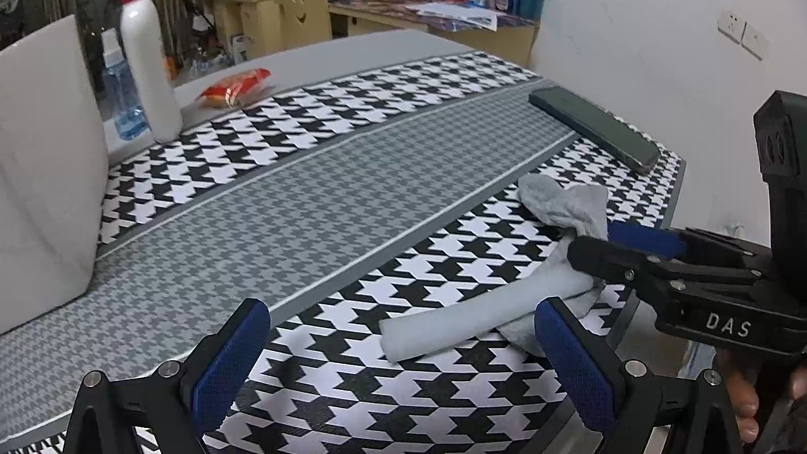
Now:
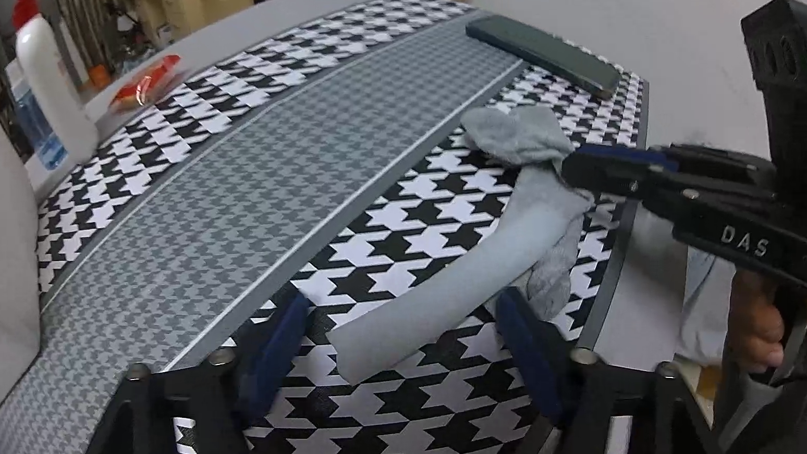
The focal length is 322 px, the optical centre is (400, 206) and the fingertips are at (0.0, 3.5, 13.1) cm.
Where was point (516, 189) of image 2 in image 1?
[554, 242]
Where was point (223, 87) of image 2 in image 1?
[310, 110]
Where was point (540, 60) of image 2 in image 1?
[590, 133]
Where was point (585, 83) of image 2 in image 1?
[627, 158]
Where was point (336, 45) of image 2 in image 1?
[414, 93]
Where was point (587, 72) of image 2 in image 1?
[630, 149]
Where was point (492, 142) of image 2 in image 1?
[533, 201]
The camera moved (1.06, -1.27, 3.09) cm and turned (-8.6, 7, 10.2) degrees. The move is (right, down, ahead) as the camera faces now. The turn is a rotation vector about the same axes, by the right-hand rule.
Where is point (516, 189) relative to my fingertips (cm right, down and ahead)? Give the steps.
Same point in image 1: (554, 242)
Lens distortion: small
With the camera's turn undone = (554, 242) rotated by (8.6, -7, -10.2) degrees = (508, 170)
Parallax in y = 170 - 189 = -19 px
Pixels from centre = 170 - 206 = -36 px
Depth = (focal length * move down - pixels from centre * move ahead) / parallax = (322 * (-1.27) - (-36) * 3.09) / (-19) = (-408.94 - (-111.24)) / (-19) = -297.7 / (-19) = 15.7 cm
Right of the camera ≈ 5.9 cm
Down from the camera ≈ -0.9 cm
From the fingertips = (right, down, depth) - fingertips = (5.9, -0.9, 15.7) - (0.0, 3.5, 13.1) = (5.9, -4.4, 2.6) cm
Between the fingers? no
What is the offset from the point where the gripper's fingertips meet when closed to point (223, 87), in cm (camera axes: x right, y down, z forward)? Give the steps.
Same point in image 1: (310, 110)
Lens distortion: too large to triangulate
Estimated depth ≈ 21.8 cm
Right of the camera ≈ -14.3 cm
Down from the camera ≈ -9.6 cm
From the fingertips = (right, down, depth) - fingertips = (-14.3, -9.6, 21.8) - (0.0, 3.5, 13.1) = (-14.3, -13.1, 8.7) cm
Between the fingers? no
